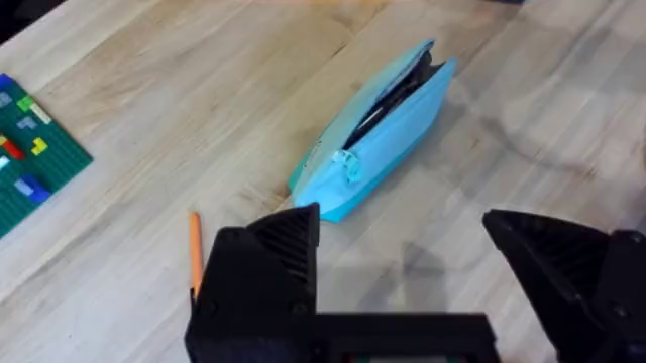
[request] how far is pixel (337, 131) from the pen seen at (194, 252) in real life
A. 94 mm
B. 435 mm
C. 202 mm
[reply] C
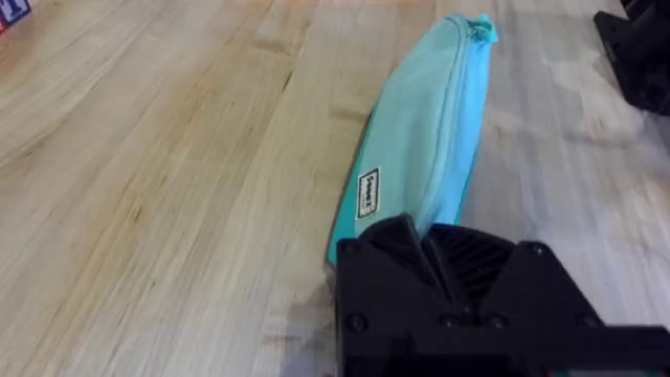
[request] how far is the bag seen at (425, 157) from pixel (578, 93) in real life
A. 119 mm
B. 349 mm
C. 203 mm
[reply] B
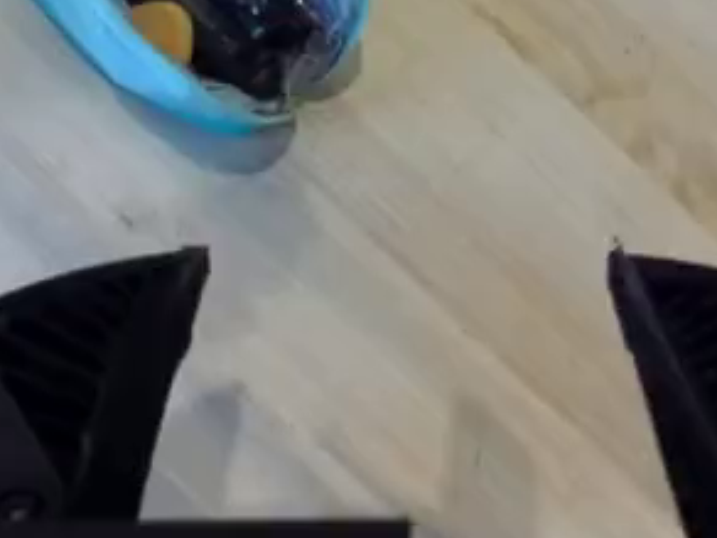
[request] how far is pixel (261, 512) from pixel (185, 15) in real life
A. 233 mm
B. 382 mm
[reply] A
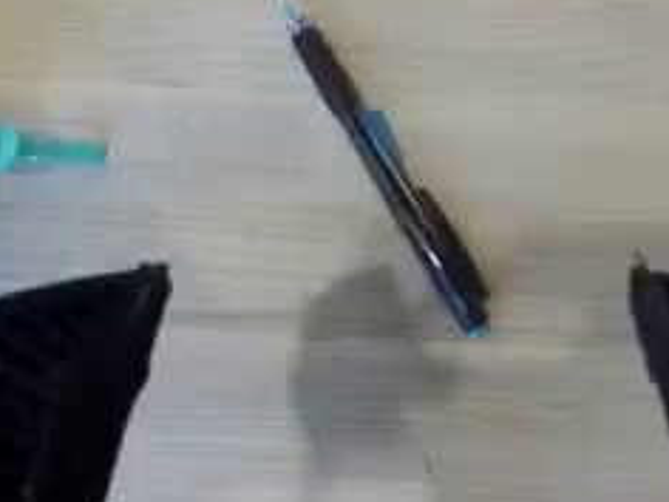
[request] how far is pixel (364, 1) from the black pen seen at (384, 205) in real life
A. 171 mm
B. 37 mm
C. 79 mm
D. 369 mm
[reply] C
